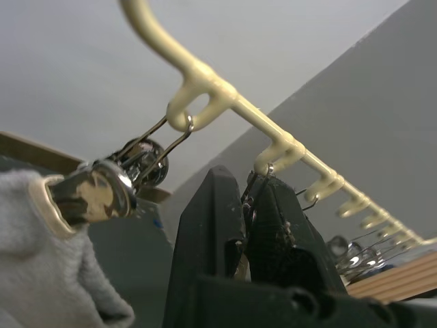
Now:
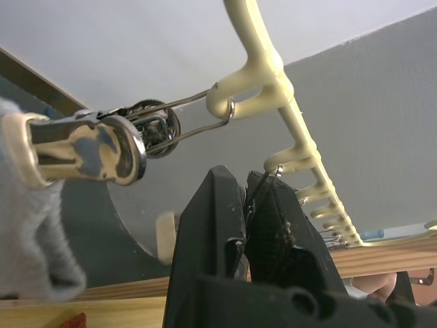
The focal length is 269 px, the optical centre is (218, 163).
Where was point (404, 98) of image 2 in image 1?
out of view
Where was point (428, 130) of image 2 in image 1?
out of view
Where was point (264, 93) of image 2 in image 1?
moved
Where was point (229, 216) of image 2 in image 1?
on the gripper
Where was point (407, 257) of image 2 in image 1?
out of view
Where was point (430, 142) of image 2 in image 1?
out of view
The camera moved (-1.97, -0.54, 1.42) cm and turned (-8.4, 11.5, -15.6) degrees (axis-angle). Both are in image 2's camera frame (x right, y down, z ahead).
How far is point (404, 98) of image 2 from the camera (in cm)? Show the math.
Match in image 1: out of view, so can't triangulate
Estimated depth ≈ 61.4 cm
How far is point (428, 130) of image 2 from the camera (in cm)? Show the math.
Match in image 1: out of view, so can't triangulate
Estimated depth ≈ 58.0 cm
